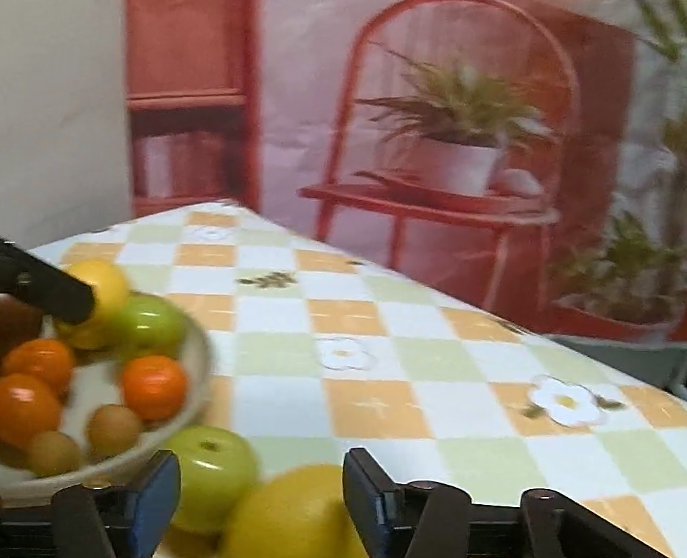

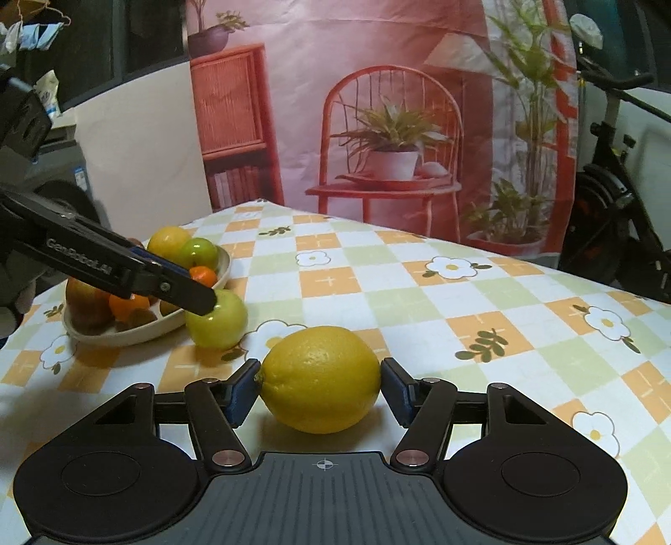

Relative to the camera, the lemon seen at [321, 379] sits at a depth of 4.5in.
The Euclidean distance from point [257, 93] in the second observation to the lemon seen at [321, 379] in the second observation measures 31.9in.
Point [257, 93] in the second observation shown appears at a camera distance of 26.9in.
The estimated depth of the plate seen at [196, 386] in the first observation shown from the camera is 10.7in.
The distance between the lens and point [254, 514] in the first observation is 6.7in.
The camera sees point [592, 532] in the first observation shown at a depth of 3.0in.
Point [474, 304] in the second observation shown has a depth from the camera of 9.9in.
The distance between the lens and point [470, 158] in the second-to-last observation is 33.8in.
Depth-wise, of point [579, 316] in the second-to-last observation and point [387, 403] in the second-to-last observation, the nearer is point [387, 403] in the second-to-last observation.
